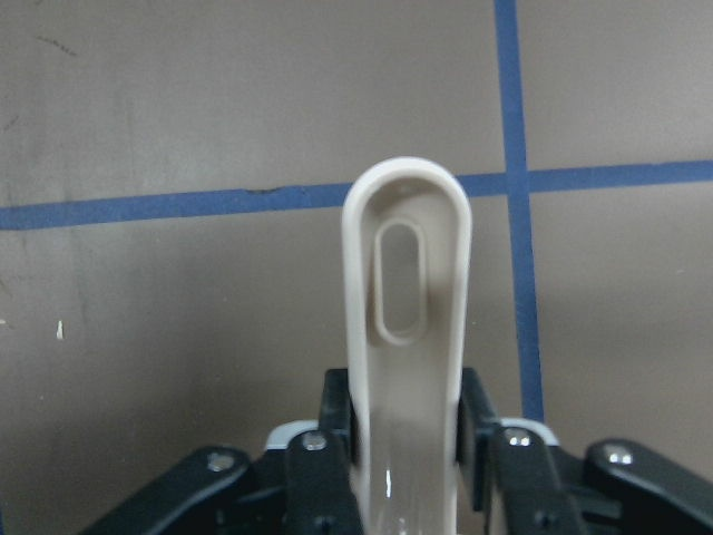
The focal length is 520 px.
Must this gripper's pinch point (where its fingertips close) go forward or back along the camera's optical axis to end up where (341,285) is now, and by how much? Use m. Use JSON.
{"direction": "forward", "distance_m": 0.064}

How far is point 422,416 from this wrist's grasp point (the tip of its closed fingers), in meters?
0.009

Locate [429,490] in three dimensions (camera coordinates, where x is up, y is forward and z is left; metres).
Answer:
(-0.071, 0.163, -0.020)

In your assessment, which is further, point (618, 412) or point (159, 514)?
point (618, 412)

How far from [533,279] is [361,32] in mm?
129

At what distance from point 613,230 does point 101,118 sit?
0.224 m

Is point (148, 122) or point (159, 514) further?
point (148, 122)

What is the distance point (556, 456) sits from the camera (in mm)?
107

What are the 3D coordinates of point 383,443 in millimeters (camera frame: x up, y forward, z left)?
(-56, 164, -6)

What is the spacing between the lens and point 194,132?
0.217m

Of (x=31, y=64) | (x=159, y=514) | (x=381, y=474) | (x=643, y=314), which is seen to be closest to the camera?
(x=159, y=514)

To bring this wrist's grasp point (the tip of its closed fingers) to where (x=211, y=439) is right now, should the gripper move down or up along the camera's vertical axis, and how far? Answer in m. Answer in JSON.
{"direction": "down", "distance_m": 0.036}

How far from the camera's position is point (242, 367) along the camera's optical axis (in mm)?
223

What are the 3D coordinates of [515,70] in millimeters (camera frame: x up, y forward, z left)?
(85, 225, -65)

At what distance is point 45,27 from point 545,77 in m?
0.210

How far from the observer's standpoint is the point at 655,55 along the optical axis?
0.230 metres

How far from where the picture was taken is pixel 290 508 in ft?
0.269

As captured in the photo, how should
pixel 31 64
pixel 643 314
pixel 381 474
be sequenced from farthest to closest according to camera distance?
1. pixel 643 314
2. pixel 31 64
3. pixel 381 474

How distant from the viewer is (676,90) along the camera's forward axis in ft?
0.758

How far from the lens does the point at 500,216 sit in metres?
0.228

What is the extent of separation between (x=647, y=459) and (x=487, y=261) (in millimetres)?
133

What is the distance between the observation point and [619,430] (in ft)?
0.776

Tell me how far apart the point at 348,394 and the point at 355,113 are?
0.129m

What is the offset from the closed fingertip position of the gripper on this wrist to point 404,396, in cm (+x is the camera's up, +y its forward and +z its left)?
(-0.1, -0.1, 0.0)

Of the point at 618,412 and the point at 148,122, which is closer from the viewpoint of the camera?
the point at 148,122

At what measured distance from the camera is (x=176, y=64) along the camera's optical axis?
21.5cm
